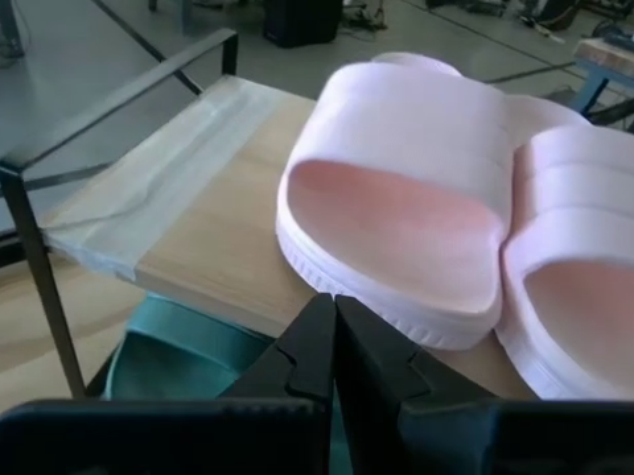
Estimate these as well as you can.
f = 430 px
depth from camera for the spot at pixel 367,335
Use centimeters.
About 7.9 centimeters
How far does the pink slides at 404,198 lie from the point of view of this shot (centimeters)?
About 19.3 centimeters
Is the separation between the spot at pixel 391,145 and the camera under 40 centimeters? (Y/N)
Y
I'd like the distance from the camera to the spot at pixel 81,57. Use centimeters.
About 298.2 centimeters
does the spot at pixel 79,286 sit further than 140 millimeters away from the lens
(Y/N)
Y
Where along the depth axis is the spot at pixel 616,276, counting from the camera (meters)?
About 0.163 meters
